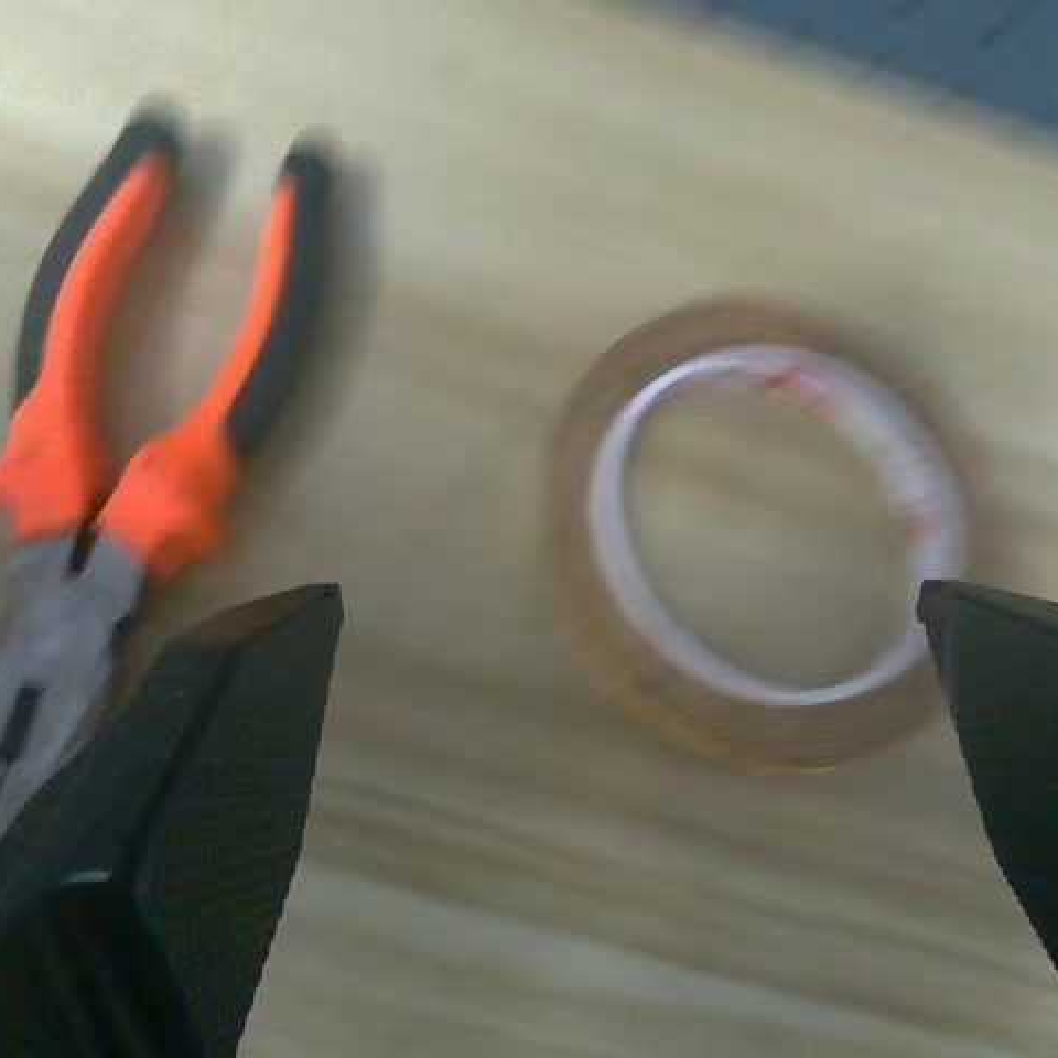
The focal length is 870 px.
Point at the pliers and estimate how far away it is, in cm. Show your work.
Location: (91, 545)
Opposite edges: (3, 449), (221, 525)
Apparent span = √((221 − 3)² + (525 − 449)²) = 231 px
True span ≈ 3.7 cm
Depth = focal length × true span ÷ apparent span = 870 × 3.7 ÷ 231 = 13.9 cm
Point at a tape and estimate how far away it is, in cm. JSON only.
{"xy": [721, 710], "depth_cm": 15.8}
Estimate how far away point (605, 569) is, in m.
0.164
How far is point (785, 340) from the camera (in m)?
0.189
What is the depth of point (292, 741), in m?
0.084
